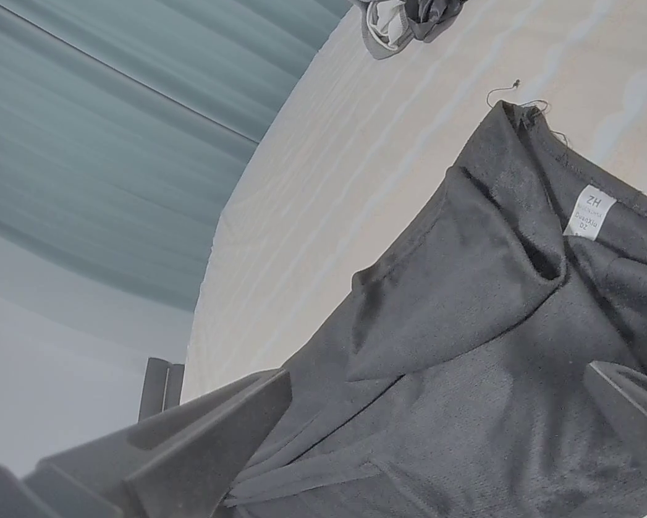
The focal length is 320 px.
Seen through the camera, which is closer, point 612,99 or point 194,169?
point 612,99

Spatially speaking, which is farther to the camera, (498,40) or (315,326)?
(315,326)

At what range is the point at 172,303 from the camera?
2.696 m

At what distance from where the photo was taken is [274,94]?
1571mm

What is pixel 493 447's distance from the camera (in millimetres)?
120

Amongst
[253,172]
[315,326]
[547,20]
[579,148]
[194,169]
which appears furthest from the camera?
[194,169]

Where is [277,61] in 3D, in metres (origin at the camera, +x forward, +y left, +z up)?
(1.445, 0.277, 0.949)

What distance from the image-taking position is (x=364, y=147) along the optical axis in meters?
0.381

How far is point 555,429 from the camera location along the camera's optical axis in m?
0.098

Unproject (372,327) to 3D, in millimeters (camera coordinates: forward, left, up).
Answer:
(233, -34, -50)

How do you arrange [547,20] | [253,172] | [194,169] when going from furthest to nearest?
[194,169], [253,172], [547,20]

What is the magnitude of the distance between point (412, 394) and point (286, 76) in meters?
1.671

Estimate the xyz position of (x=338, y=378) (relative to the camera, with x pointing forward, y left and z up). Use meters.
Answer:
(0.254, -0.009, -0.094)

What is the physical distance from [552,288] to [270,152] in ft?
3.353

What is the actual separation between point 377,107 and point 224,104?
147.2 cm

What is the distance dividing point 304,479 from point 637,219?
0.288 metres

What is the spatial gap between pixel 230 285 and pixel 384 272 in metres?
0.648

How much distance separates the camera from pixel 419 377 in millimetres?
178

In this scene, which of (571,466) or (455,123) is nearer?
(571,466)

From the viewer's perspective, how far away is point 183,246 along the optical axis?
227.0 cm

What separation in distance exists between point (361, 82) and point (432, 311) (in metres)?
0.448

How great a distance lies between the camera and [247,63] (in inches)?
56.99

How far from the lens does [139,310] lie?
8.323 ft
